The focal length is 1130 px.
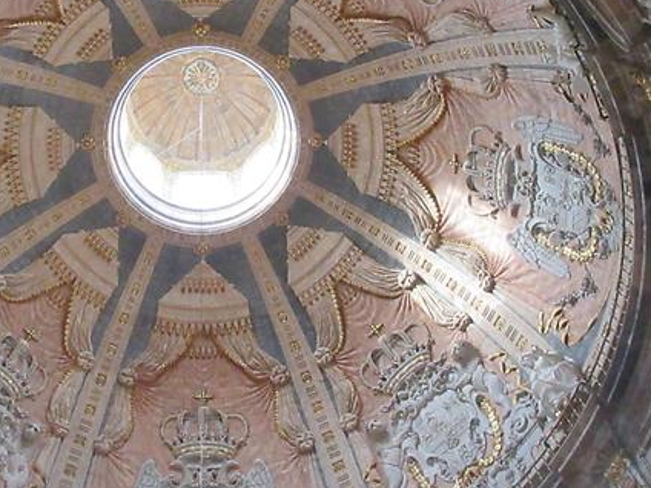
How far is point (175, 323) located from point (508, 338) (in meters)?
7.43

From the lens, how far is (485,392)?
21944 mm

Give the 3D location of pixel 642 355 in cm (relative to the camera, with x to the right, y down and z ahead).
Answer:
(507, 176, 1899)

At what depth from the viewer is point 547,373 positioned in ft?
67.4

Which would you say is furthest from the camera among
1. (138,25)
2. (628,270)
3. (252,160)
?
(252,160)

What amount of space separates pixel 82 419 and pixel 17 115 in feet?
21.1

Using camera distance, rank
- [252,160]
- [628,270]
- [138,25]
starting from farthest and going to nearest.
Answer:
1. [252,160]
2. [138,25]
3. [628,270]

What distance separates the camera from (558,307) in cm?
2096

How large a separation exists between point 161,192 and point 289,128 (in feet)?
11.5

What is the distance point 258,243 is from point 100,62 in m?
5.36

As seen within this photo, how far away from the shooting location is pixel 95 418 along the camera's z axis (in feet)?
77.2

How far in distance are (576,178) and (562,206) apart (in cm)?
67

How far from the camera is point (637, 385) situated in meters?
19.0

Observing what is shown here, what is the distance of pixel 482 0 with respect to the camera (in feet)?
64.2

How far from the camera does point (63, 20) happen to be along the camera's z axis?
72.7 feet

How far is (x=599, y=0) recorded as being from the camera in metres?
15.9

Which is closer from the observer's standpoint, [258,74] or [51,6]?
[51,6]

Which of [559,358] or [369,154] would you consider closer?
[559,358]

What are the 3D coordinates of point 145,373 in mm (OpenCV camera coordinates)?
(-3868, 2773, 24259)

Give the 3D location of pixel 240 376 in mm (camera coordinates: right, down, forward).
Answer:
(-1848, 2844, 24566)

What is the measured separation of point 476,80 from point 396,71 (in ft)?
6.54

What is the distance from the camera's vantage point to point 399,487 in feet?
73.9

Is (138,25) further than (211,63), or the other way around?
(211,63)
